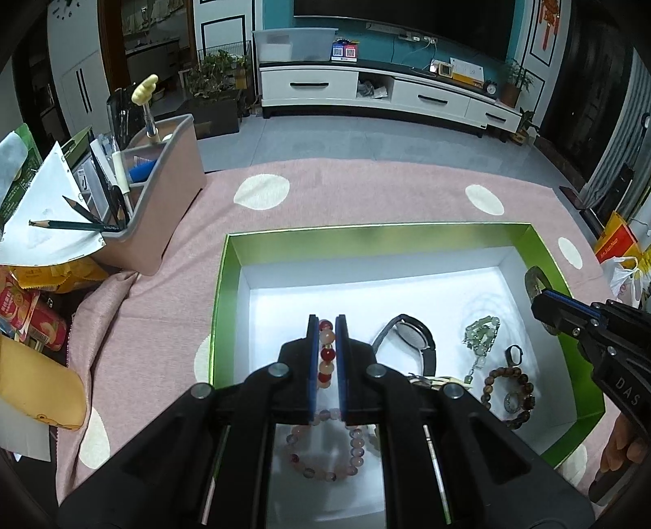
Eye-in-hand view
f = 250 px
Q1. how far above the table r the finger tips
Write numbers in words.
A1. seven centimetres

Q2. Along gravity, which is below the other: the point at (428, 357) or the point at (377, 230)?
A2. the point at (428, 357)

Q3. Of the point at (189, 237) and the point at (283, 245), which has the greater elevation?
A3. the point at (283, 245)

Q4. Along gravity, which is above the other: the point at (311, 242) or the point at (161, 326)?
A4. the point at (311, 242)

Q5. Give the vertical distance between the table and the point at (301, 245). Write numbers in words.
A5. six centimetres

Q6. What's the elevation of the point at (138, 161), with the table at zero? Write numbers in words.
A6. seven centimetres

